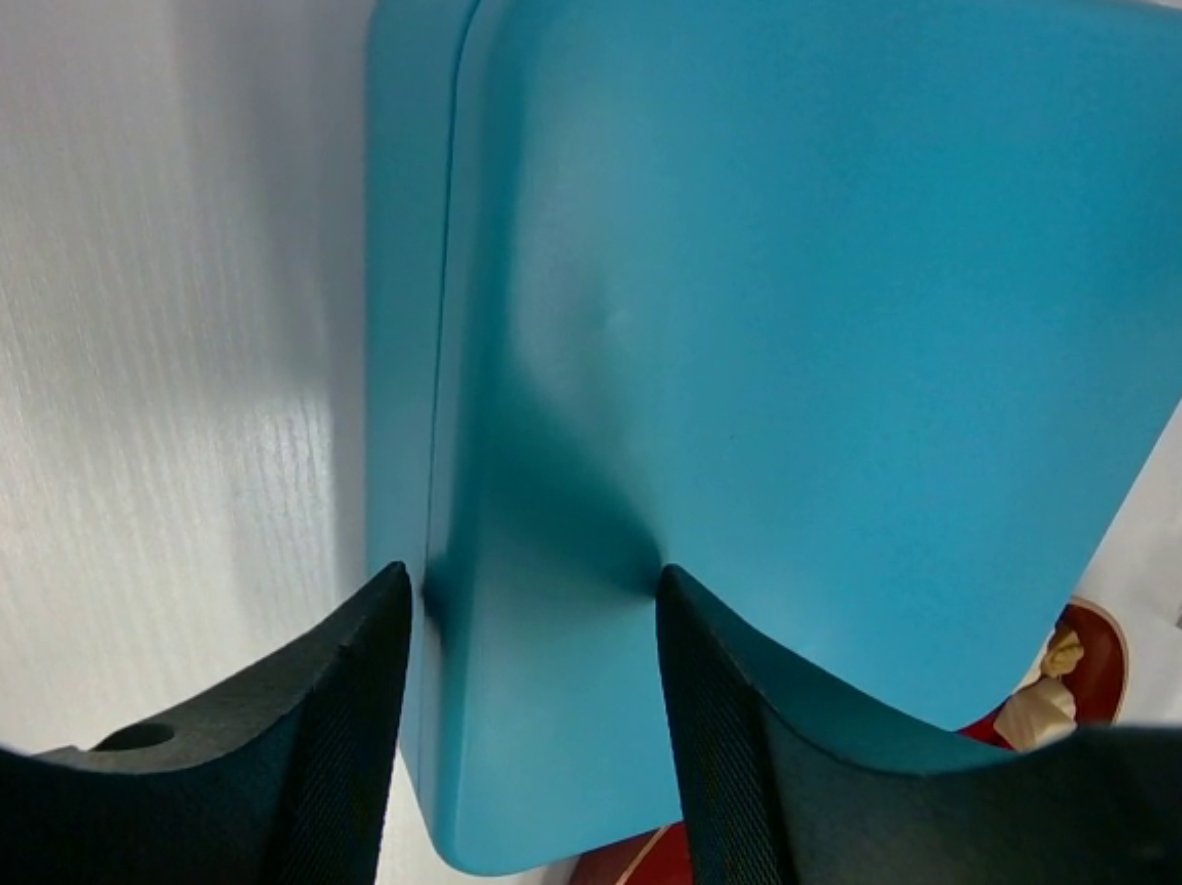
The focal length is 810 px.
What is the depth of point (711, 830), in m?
0.095
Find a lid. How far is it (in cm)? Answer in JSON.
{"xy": [814, 355], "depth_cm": 13.3}
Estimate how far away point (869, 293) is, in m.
0.131
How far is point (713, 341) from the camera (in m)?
0.123
